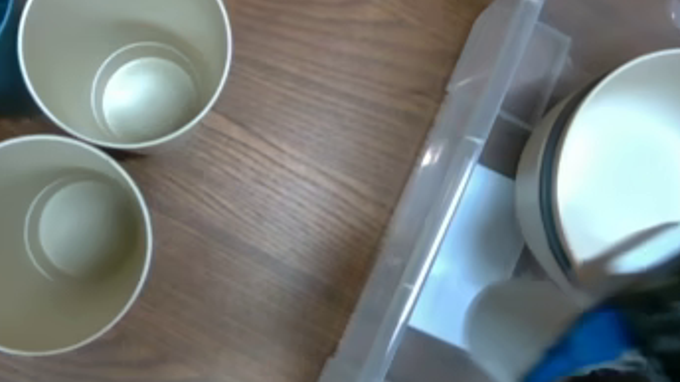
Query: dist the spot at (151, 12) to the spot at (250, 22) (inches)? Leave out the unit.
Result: 4.4
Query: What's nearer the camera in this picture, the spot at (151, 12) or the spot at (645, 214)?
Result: spot at (151, 12)
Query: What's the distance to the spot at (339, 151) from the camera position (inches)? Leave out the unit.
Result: 17.9
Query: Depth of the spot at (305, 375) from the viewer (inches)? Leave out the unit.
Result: 17.4
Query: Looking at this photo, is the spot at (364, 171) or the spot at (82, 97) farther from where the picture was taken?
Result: spot at (364, 171)
